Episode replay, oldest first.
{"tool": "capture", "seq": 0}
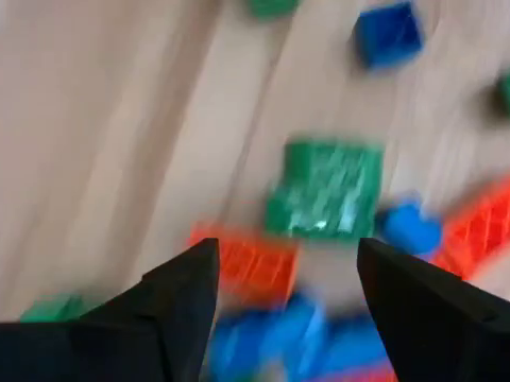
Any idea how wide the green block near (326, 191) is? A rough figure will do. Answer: 60 millimeters.
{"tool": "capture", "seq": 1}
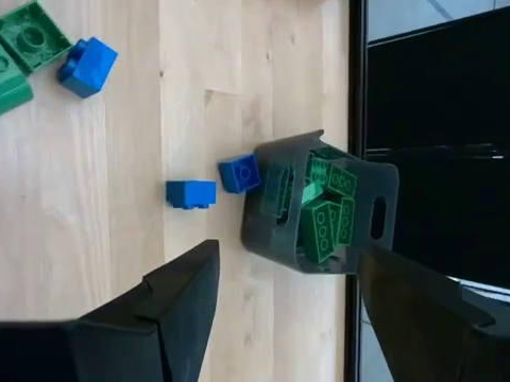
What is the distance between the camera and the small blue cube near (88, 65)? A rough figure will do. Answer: 230 millimeters.
